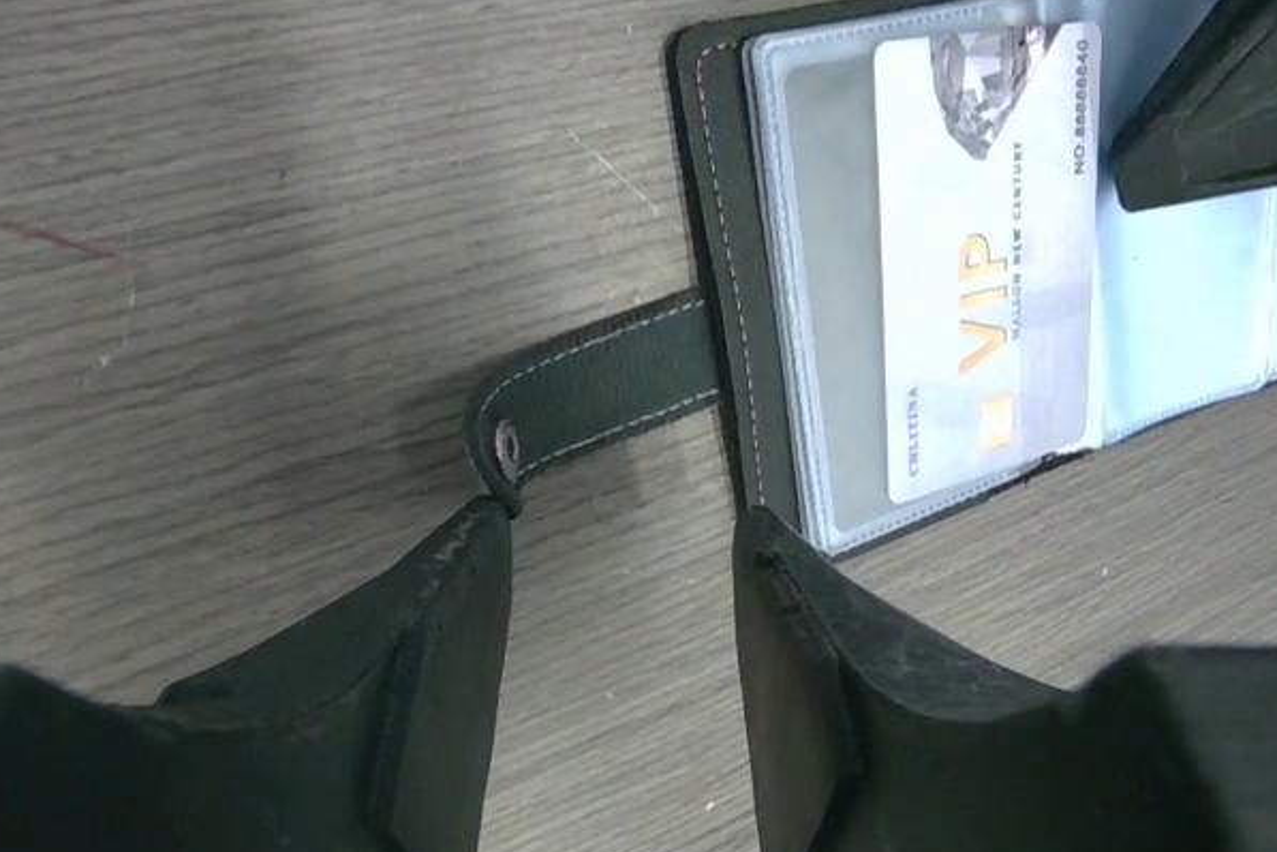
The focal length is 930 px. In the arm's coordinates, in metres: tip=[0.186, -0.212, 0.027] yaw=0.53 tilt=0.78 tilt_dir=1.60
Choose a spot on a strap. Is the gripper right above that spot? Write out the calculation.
Strap: pixel (617, 375)
Where the gripper would land: (581, 493)
Gap right in the image ≈ 0.005 m
Gap up in the image ≈ 0.021 m
Image right, in the arm's axes = (cos(yaw), sin(yaw)) = (cos(0.53), sin(0.53)) = (0.863, 0.506)
Image up, in the arm's axes = (-sin(yaw), cos(yaw)) = (-0.506, 0.863)
Move = gap right × image right + gap up × image up = 0.005 × (0.863, 0.506) + 0.021 × (-0.506, 0.863) = (-0.006, 0.021) m
Goal = tip + move = (0.186, -0.212) + (-0.006, 0.021) = (0.180, -0.191) m
Length of the move = √((-0.006)² + 0.021²) = 0.022 m
Lined up (within 0.02 m)? 0.022 ≥ 0.02, so no
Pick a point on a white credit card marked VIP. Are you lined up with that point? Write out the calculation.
White credit card marked VIP: pixel (982, 93)
Where the gripper would land: (581, 493)
Gap right in the image ≈ 0.074 m
Gap up in the image ≈ 0.070 m
Image right, in the arm's axes = (cos(yaw), sin(yaw)) = (cos(0.53), sin(0.53)) = (0.863, 0.506)
Image up, in the arm's axes = (-sin(yaw), cos(yaw)) = (-0.506, 0.863)
Move = gap right × image right + gap up × image up = 0.074 × (0.863, 0.506) + 0.070 × (-0.506, 0.863) = (0.028, 0.098) m
Goal = tip + move = (0.186, -0.212) + (0.028, 0.098) = (0.214, -0.114) m
Length of the move = √(0.028² + 0.098²) = 0.102 m
Lined up (within 0.02 m)? 0.102 ≥ 0.02, so no
